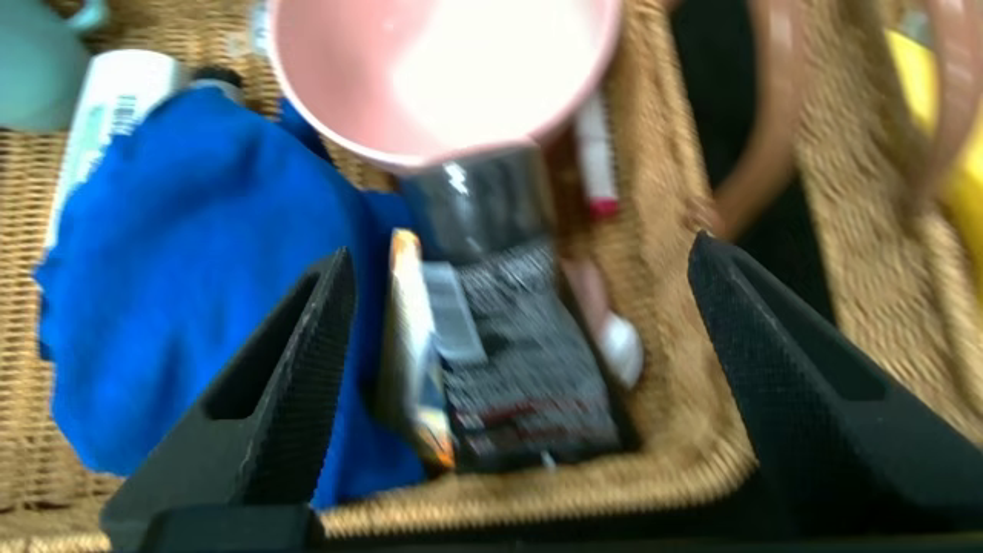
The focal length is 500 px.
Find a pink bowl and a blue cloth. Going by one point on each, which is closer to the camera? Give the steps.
Pink bowl: at (424, 79), depth ≈ 26.6 cm
Blue cloth: at (209, 209), depth ≈ 17.7 cm
Comparison: 17.7 < 26.6
Closer to the camera: blue cloth
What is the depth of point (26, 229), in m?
0.291
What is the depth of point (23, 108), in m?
0.280
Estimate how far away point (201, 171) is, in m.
0.177
